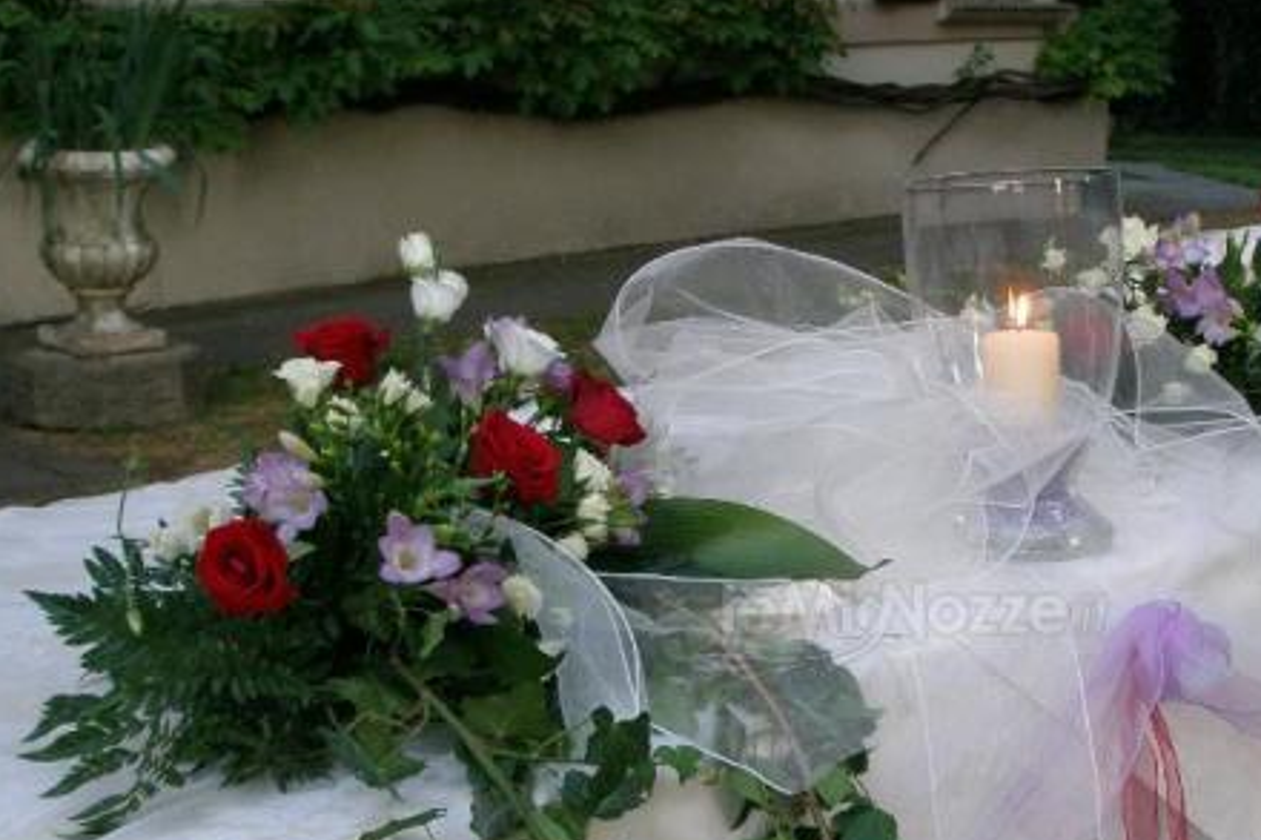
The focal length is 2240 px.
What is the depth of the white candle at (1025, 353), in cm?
204.9
